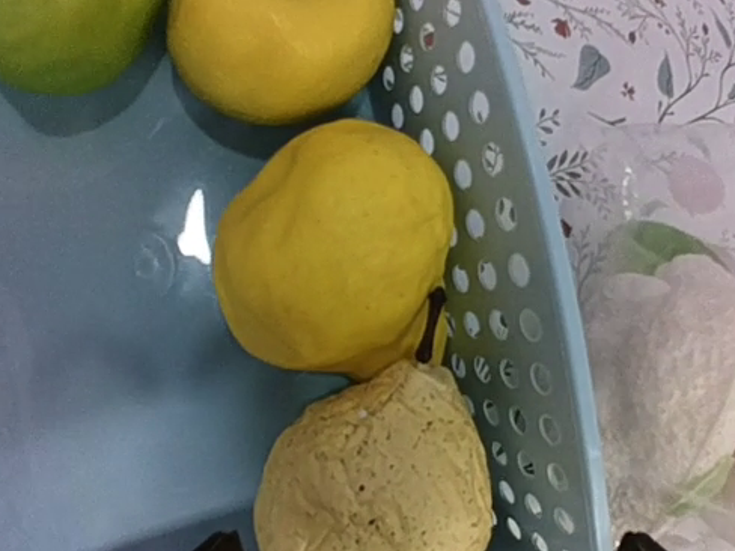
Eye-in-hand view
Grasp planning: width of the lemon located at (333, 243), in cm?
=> about 6.3 centimeters
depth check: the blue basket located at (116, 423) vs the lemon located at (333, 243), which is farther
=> the blue basket
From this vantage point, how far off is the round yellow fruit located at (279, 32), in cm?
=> about 12.2 centimeters
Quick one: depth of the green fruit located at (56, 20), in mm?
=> about 99 millimeters
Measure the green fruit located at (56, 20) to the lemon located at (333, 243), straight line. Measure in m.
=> about 0.101 meters
